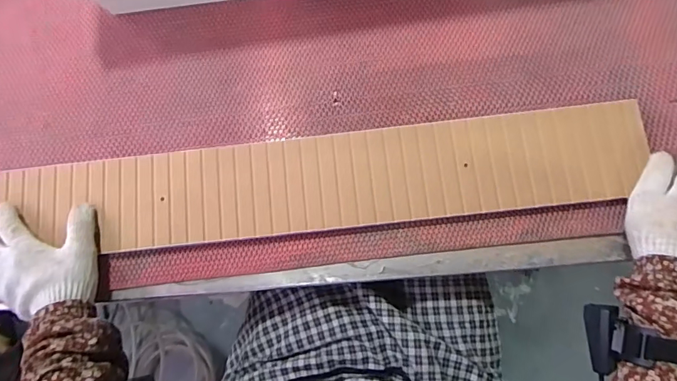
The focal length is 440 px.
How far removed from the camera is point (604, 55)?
0.531 meters

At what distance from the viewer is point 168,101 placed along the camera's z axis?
0.579m

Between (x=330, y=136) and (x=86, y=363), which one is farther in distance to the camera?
(x=330, y=136)

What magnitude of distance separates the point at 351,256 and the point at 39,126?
432 mm

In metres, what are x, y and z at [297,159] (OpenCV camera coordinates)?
(-0.048, -0.036, 0.527)

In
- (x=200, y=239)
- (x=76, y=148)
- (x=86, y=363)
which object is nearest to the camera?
(x=86, y=363)

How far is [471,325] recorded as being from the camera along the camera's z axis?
0.541 meters

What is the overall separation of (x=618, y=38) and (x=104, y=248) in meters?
0.655

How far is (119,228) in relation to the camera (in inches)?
20.51

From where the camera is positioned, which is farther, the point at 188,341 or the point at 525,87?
the point at 188,341

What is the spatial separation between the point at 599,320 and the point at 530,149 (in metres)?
0.196

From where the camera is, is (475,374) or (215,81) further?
(215,81)

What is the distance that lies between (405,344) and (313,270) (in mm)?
137

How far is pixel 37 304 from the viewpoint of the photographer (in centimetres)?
47.5

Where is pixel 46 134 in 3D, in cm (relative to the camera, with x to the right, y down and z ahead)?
(-37.2, -7.2, 57.7)

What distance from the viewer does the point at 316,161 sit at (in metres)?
0.524

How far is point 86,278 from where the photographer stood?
48.8 centimetres

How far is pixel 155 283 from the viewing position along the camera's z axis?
0.518 meters

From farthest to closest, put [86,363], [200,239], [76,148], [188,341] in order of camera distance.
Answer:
[188,341], [76,148], [200,239], [86,363]

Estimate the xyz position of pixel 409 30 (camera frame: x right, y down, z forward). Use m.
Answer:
(0.091, -0.205, 0.569)

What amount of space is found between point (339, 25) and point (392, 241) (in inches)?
11.34

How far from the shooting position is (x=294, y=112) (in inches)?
22.05

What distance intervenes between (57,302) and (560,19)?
0.657 metres
